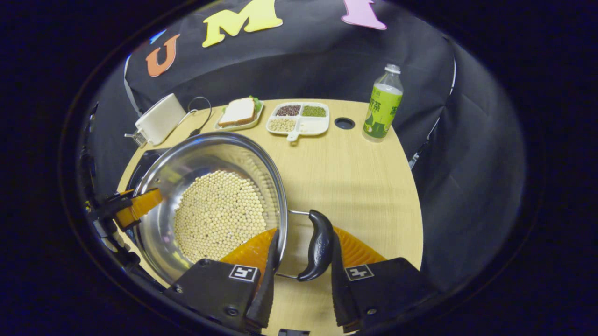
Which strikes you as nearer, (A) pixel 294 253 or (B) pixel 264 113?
(A) pixel 294 253

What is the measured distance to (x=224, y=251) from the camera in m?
0.162

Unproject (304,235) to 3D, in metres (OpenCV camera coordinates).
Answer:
(0.008, 0.115, 0.218)

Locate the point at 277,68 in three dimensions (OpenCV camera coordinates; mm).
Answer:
(-86, -455, 446)

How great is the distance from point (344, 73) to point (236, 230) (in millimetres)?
639

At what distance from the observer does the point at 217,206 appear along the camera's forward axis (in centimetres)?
20.5

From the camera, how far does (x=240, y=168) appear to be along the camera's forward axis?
0.223 metres

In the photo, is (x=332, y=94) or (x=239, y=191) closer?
(x=239, y=191)

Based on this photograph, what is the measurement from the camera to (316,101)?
1.476ft

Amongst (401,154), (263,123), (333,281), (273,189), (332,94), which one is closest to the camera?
(333,281)

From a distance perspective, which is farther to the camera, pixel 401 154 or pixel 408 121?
pixel 408 121

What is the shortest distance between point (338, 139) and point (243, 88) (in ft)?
1.660

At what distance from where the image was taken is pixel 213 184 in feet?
0.740

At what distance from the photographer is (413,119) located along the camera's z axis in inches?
20.86

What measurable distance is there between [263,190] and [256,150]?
6.5 centimetres

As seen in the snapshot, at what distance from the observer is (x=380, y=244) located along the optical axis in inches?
7.62

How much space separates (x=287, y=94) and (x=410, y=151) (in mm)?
782

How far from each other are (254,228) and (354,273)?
0.509 feet

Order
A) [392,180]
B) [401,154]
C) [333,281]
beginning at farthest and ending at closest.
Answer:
[401,154] > [392,180] > [333,281]

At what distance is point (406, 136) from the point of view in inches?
25.00

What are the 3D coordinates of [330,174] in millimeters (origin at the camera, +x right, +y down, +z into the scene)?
(59, 5, 283)

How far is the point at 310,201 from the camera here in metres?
0.254

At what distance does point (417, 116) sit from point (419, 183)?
0.455 m
